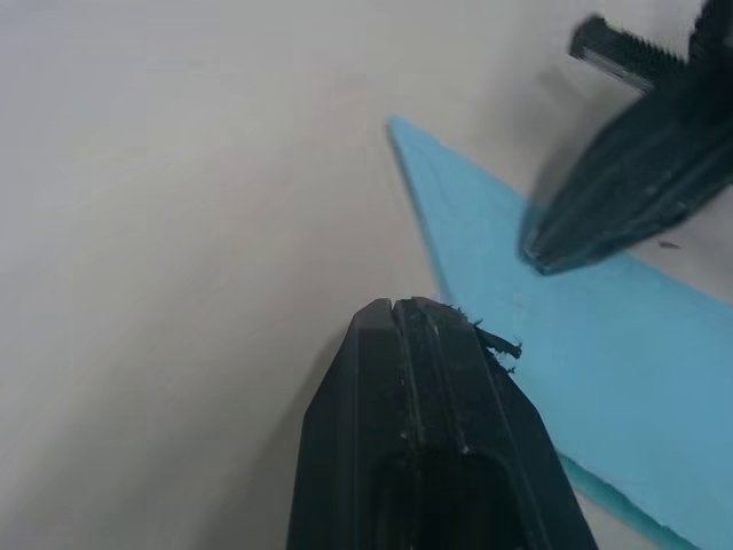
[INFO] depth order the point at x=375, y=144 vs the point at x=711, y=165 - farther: The point at x=375, y=144.
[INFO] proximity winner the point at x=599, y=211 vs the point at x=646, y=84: The point at x=599, y=211.
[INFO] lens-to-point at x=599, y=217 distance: 4.3 in.
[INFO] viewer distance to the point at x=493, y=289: 4.4 in.
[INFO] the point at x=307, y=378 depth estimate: 3.8 in.
